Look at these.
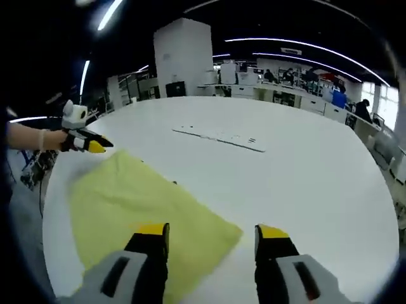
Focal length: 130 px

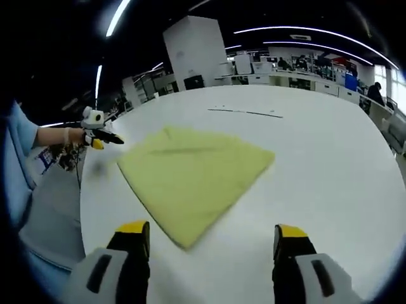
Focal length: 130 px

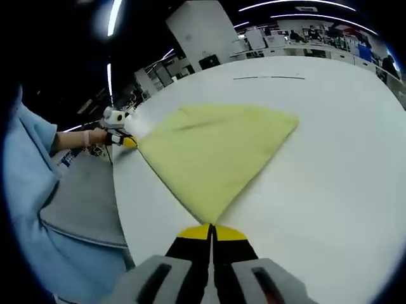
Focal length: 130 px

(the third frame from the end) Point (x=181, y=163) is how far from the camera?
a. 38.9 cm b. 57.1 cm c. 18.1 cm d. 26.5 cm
d
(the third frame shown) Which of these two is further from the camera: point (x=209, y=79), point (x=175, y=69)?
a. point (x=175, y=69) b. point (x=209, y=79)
a
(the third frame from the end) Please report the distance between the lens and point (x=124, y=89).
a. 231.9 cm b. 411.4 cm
b
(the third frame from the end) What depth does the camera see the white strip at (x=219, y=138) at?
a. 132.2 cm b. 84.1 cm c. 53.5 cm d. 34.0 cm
d
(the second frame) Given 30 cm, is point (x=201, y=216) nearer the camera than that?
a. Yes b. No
a
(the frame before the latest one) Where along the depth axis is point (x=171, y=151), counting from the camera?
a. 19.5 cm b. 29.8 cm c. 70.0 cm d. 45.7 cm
b
